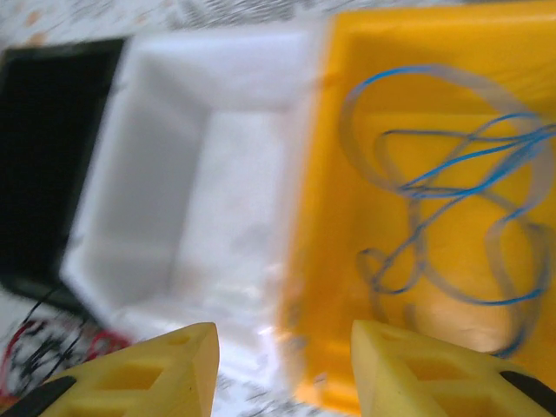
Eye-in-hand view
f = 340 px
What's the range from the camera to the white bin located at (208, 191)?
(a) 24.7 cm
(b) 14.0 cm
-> (a) 24.7 cm
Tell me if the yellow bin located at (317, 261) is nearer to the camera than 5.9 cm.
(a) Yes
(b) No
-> (b) No
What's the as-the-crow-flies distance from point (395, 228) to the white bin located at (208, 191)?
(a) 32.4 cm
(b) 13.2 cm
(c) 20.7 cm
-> (b) 13.2 cm
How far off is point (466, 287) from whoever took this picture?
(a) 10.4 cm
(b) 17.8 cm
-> (b) 17.8 cm
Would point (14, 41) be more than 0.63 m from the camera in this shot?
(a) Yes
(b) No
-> (b) No
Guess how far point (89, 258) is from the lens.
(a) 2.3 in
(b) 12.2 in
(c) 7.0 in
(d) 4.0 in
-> (c) 7.0 in
